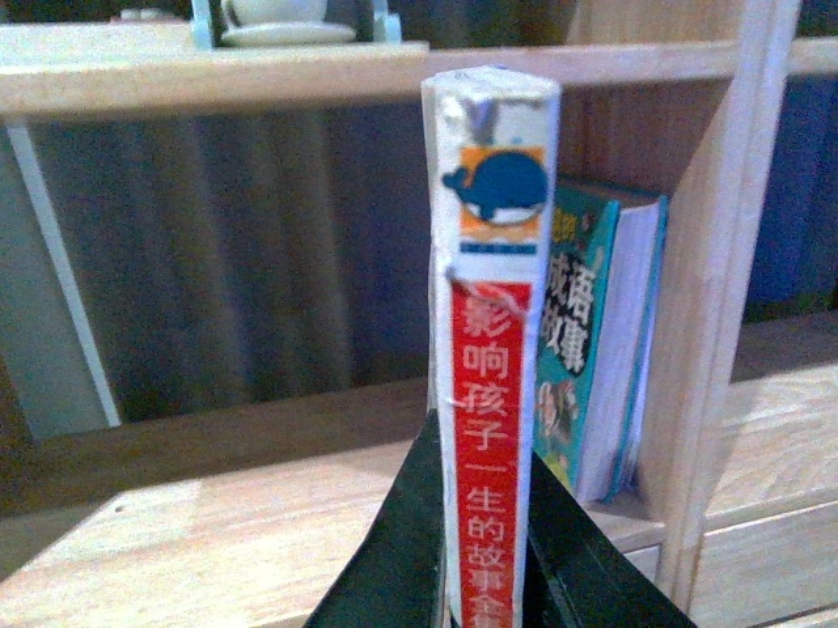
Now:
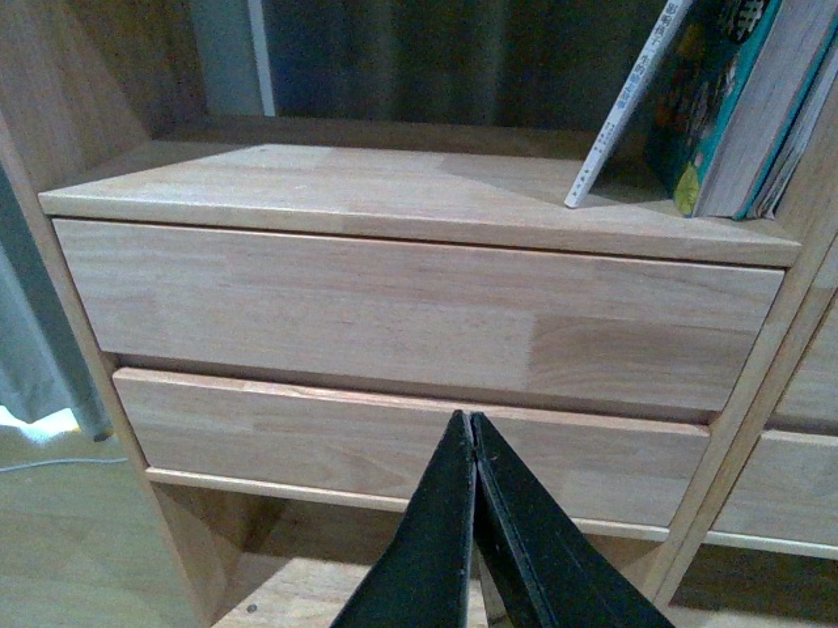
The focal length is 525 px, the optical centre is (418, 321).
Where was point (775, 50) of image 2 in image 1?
[601, 388]
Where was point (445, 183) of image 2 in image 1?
[338, 522]
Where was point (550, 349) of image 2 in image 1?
out of view
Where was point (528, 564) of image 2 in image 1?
on the gripper
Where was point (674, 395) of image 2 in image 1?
out of view
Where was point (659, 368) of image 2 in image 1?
out of view
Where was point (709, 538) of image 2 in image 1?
out of view
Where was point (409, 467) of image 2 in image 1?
out of view
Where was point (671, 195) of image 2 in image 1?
hidden
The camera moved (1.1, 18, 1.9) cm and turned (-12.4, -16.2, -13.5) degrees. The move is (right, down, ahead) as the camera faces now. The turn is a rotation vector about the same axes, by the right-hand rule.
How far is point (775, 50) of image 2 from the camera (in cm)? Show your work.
In image 1: (601, 388)
Lens distortion: small
Without the rotation = (601, 388) rotated by (12.4, 16.2, 13.5) degrees = (775, 341)
Shift in y = 341 - 50 = 291 px
Pixels from centre = 341 - 321 = 20 px
Depth = (focal length * move down - pixels from centre * move ahead) / shift = (525 * 18 - 20 * 1.9) / 291 = (9450 - 38) / 291 = 9412 / 291 = 32.3 cm
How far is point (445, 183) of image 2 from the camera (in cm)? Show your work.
In image 1: (338, 522)
Lens distortion: small
Without the rotation = (338, 522) rotated by (12.4, 16.2, 13.5) degrees = (458, 393)
Shift in y = 393 - 183 = 210 px
Pixels from centre = 393 - 321 = 72 px
Depth = (focal length * move down - pixels from centre * move ahead) / shift = (525 * 18 - 72 * 1.9) / 210 = (9450 - 136.8) / 210 = 9313.2 / 210 = 44.3 cm
